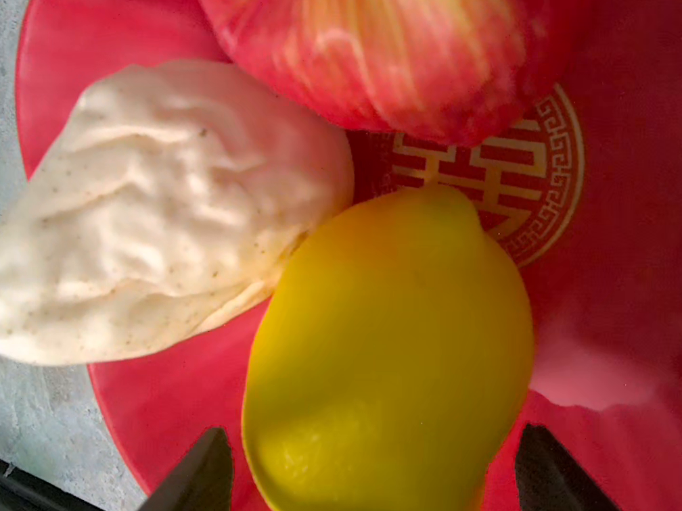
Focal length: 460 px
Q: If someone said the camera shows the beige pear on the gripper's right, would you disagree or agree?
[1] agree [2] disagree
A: [2] disagree
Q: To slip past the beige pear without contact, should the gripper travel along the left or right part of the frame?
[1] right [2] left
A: [1] right
